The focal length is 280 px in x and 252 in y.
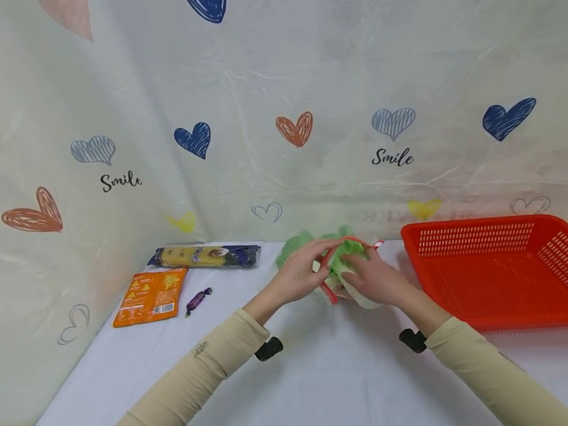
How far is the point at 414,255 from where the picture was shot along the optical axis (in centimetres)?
52.5

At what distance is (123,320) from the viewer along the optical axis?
2.051 feet

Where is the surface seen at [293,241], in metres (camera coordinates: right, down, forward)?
(0.024, 0.075, 0.666)

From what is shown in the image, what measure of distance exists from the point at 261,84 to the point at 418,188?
0.415 meters

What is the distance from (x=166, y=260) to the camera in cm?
73.8

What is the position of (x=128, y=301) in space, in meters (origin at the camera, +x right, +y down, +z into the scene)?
(-0.347, 0.222, 0.660)

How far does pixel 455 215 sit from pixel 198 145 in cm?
62.3

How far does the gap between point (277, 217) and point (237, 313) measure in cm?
38.2

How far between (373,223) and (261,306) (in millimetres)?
430

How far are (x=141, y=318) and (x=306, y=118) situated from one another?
1.905 ft

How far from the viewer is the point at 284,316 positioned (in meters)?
0.571

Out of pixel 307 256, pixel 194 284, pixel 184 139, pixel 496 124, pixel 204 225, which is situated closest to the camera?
pixel 307 256

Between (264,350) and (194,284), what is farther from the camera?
(194,284)

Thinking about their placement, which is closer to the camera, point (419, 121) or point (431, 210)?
point (419, 121)

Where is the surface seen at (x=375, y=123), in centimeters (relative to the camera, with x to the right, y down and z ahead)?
(18.3, -19.9, 53.9)

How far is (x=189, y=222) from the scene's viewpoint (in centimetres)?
75.9

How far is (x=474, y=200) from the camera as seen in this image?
60.6 cm

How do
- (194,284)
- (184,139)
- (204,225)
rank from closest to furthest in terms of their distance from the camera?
(184,139) → (194,284) → (204,225)

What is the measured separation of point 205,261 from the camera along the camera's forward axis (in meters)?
0.718

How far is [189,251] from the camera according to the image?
74.9 cm

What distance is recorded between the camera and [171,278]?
0.696 meters

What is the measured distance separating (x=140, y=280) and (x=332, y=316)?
46.9cm

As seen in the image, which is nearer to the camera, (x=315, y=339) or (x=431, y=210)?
(x=315, y=339)
